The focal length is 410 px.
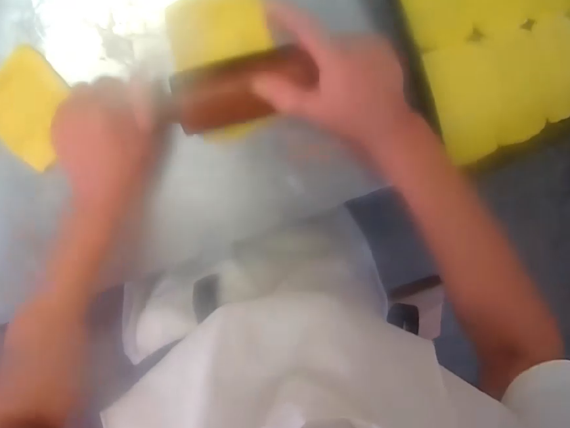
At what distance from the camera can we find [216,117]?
1.103ft

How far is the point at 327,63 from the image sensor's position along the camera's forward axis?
0.316 metres

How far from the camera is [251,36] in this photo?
1.190 ft

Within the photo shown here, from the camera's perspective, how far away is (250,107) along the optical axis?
330 mm

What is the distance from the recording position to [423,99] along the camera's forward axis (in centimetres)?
38.8

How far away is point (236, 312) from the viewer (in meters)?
0.301

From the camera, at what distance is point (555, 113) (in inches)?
17.40
